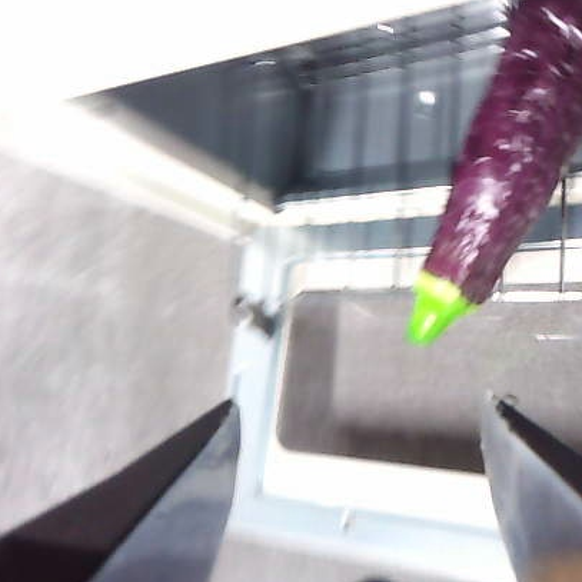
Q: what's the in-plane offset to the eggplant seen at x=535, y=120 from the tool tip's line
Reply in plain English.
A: You'd go 5.6 cm right and 4.7 cm up.
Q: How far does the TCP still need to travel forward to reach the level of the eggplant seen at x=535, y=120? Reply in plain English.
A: Roughly 10.2 cm.
